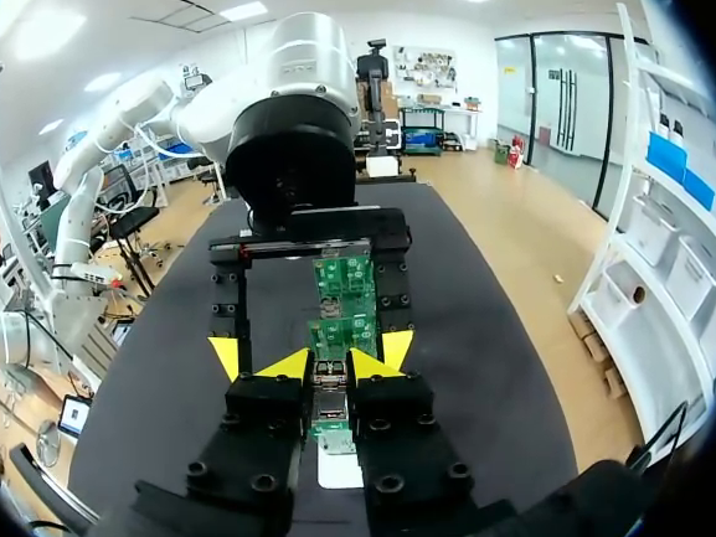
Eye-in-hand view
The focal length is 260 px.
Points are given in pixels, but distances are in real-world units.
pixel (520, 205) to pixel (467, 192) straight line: 58.9 centimeters
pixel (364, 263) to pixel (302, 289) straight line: 21.4 centimeters
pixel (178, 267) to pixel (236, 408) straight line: 57.9 centimeters
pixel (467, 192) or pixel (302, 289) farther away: pixel (467, 192)
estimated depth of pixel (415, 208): 63.7 centimeters
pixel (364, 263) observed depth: 25.0 centimeters
